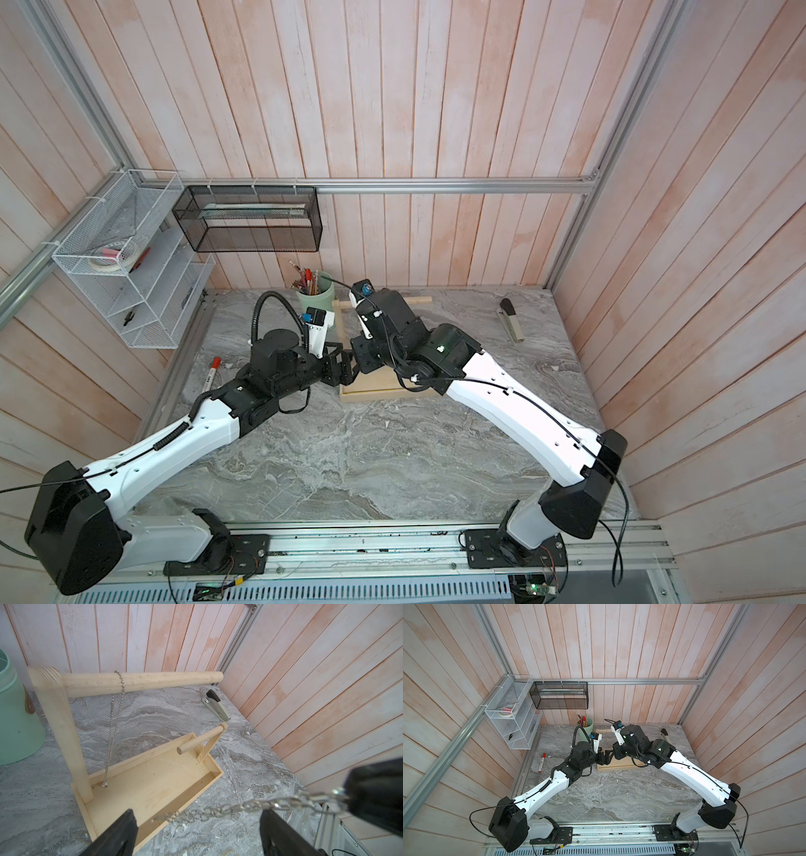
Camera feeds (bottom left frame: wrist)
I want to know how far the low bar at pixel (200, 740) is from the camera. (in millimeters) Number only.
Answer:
273
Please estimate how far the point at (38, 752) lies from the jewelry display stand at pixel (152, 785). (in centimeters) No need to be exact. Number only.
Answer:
23
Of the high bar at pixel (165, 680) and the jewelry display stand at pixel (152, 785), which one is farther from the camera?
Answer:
jewelry display stand
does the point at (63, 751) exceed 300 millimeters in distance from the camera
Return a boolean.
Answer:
False
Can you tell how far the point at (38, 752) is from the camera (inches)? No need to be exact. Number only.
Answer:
11
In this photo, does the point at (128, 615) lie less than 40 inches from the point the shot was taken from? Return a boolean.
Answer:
True
